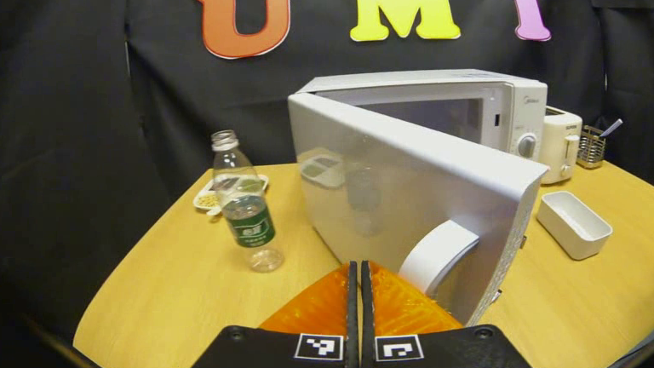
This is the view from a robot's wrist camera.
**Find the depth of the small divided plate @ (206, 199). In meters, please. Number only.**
0.547

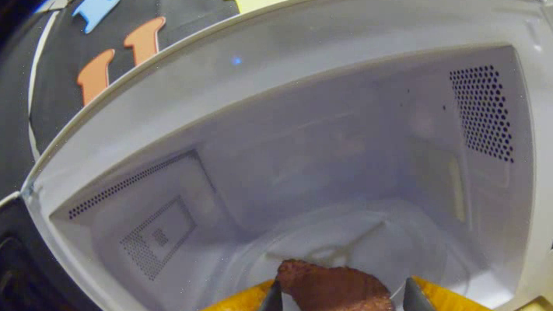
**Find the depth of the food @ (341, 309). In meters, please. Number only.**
0.154

